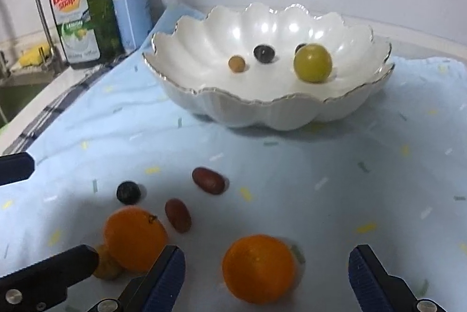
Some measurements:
Q: Would the orange fruit @ (x=258, y=269) go between two walls 2.5 centimetres apart?
A: no
Q: Which one is deeper in the image, the small brown fruit @ (x=175, y=209) or the green grape @ (x=313, y=65)?
A: the green grape
Q: Roughly how far is the small brown fruit @ (x=175, y=209) from the light blue towel @ (x=407, y=178) in the actual scene? A rough figure will do. Say it as you would aloud.
A: twenty-one centimetres
